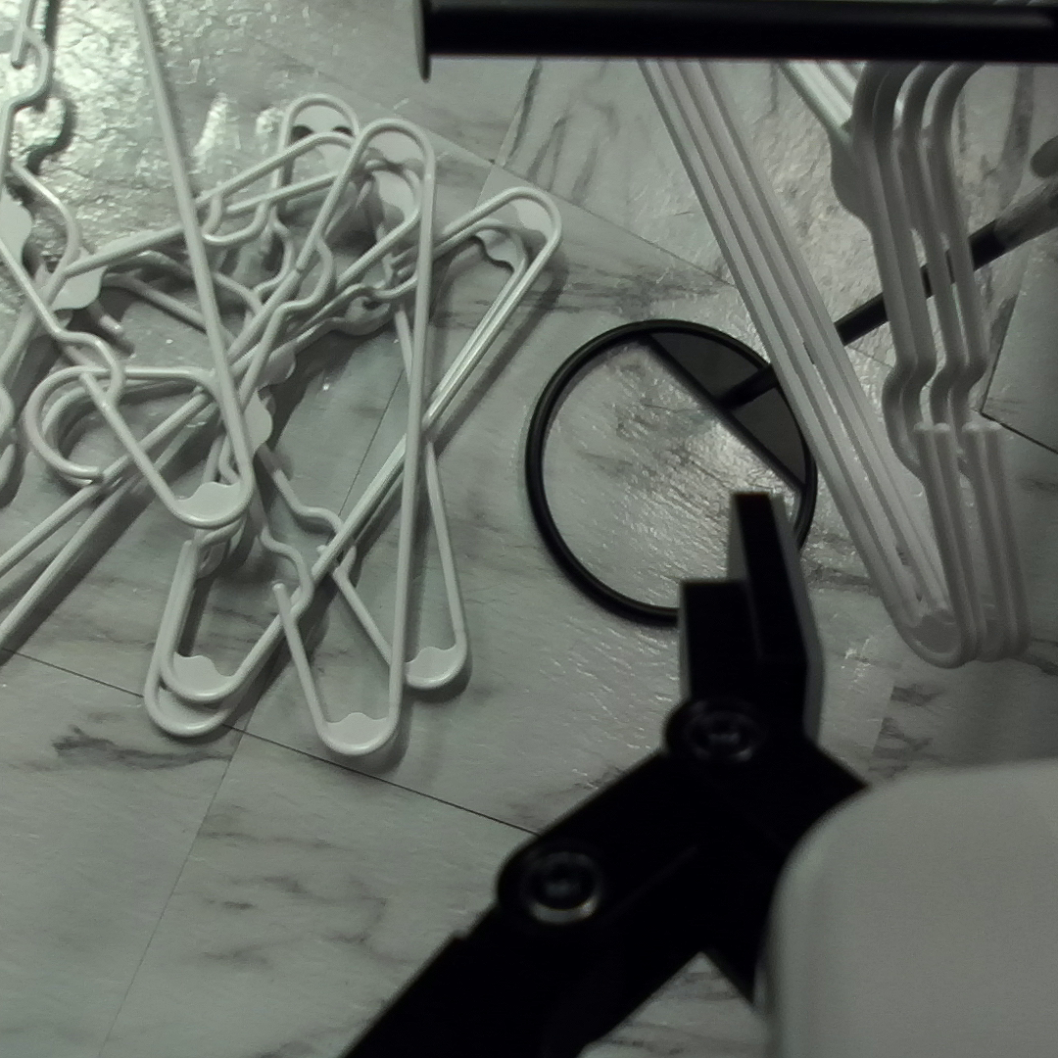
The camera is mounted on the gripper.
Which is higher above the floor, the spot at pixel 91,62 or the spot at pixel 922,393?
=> The spot at pixel 922,393 is higher.
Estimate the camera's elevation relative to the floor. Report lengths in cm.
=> The camera is at 50.8 cm.
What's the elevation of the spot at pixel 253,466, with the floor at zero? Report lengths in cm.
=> Its height is 1.5 cm.
